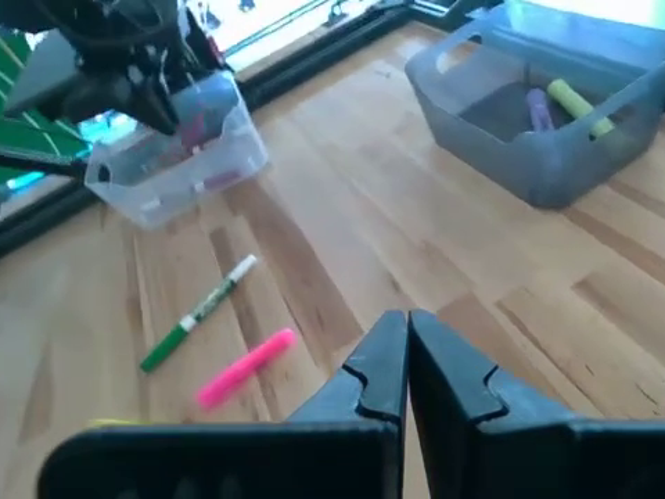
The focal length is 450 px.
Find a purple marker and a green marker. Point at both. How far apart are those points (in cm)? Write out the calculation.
Purple marker: pixel (542, 119), depth ≈ 40.1 cm
Green marker: pixel (194, 318), depth ≈ 40.2 cm
Difference in the image plane ≈ 35.7 cm
Depth difference = 40.2 − 40.1 = 0.1 cm
Total distance = √(difference in the image plane² + depth difference²) = √(35.7² + 0.1²) = 35.7 cm
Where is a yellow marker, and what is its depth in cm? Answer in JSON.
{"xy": [563, 94], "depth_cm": 41.3}
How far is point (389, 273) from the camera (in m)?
0.37
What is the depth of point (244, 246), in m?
0.46
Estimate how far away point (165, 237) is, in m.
0.52
